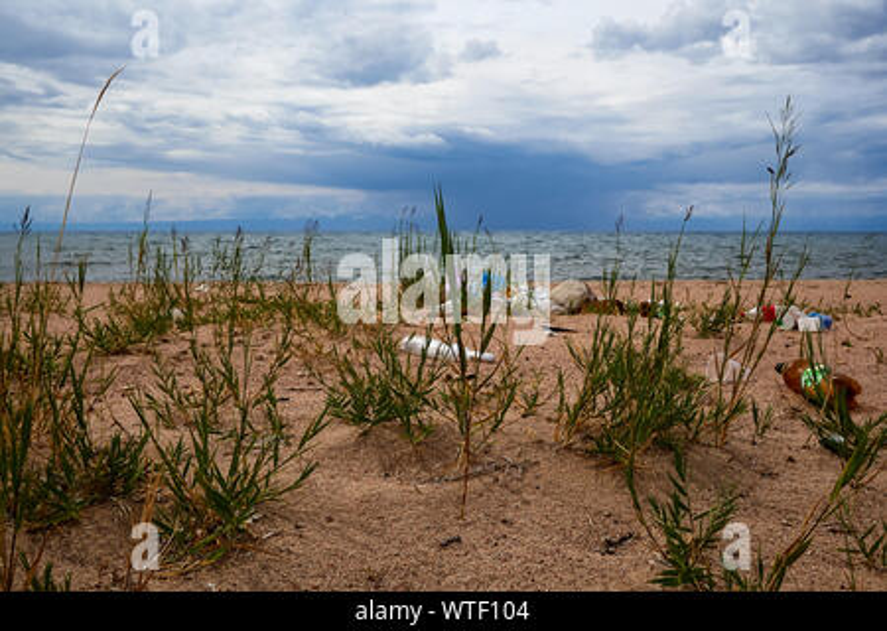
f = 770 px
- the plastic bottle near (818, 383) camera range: 2.17 meters
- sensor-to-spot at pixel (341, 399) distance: 1.87 meters
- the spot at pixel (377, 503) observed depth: 1.61 meters
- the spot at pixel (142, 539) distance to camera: 1.45 meters
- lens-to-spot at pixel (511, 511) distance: 1.59 meters
